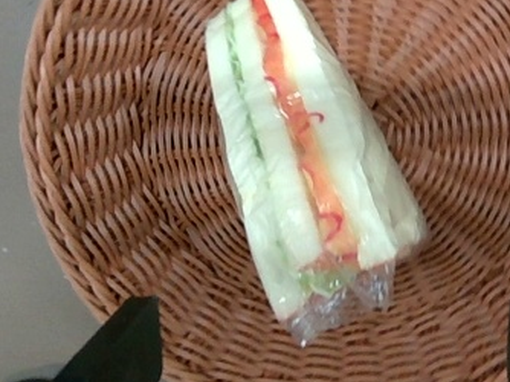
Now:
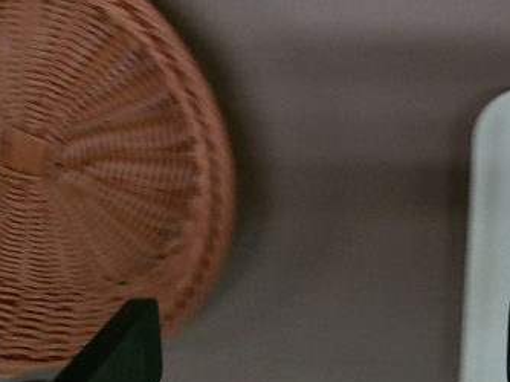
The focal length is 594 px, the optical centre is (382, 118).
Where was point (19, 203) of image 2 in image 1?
hidden
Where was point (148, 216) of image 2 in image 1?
[490, 215]
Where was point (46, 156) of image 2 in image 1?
hidden
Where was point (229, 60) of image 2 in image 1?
out of view
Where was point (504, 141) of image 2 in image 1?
out of view
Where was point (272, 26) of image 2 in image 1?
out of view
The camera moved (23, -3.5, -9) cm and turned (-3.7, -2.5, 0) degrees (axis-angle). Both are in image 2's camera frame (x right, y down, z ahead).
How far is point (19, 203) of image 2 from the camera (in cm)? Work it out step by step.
Match in image 1: hidden, so can't triangulate
Depth ≈ 40.4 cm
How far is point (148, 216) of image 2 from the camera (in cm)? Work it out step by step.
Match in image 1: (490, 215)
Lens distortion: small
Without the rotation = (490, 215) rotated by (3.7, 2.5, 0) degrees = (516, 177)
Parallax in x = 516 − 148 = 368 px
Pixels from centre = 516 − 382 = 134 px
Depth = (focal length × move right − pixels from centre × move ahead) ÷ parallax = (594 × 23 − 134 × (-9)) ÷ 368 = (13662 − (-1206)) ÷ 368 = 14868 ÷ 368 = 40.4 cm
